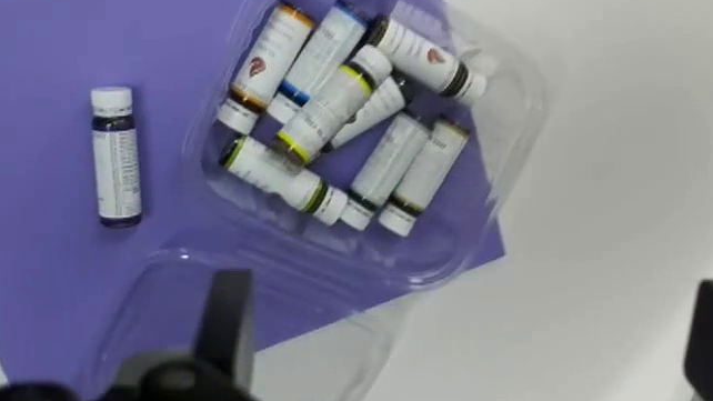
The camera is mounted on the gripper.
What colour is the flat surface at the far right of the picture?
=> The surface on the right is white.
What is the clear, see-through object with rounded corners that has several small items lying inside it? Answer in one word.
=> Container
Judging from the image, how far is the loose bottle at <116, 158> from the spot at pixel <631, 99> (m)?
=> 0.337
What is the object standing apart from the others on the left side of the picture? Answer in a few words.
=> A small labelled bottle
